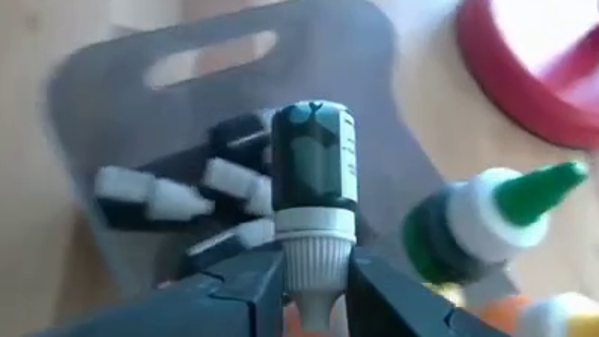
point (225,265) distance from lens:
4 inches
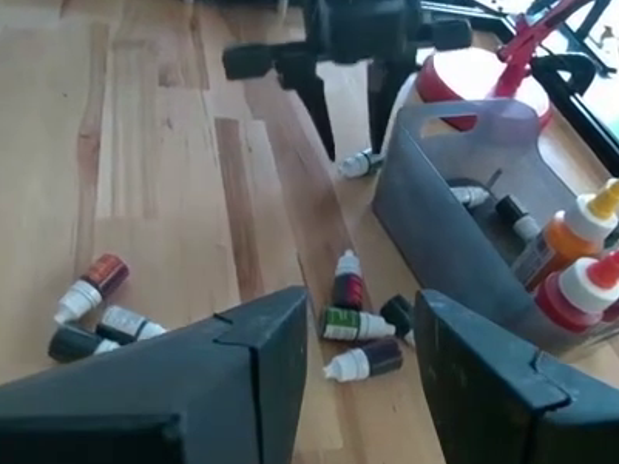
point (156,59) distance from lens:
18 inches
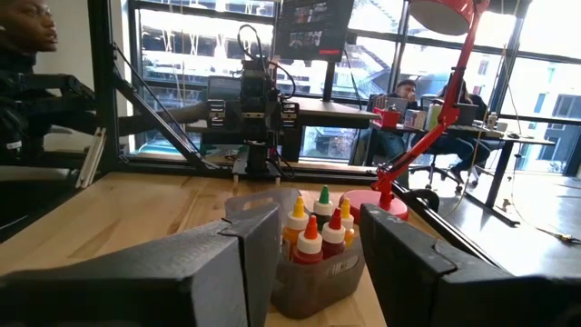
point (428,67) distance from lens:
141 inches
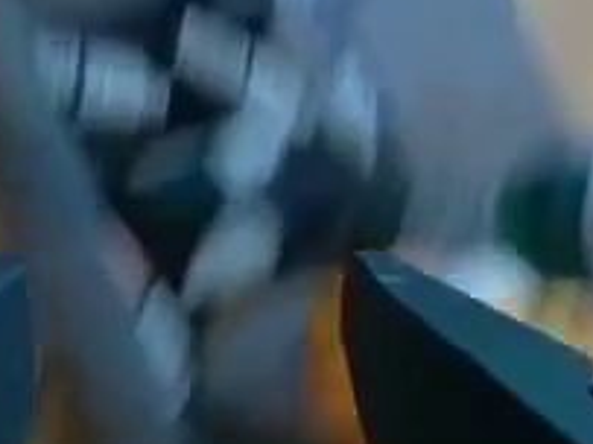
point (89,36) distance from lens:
9 inches
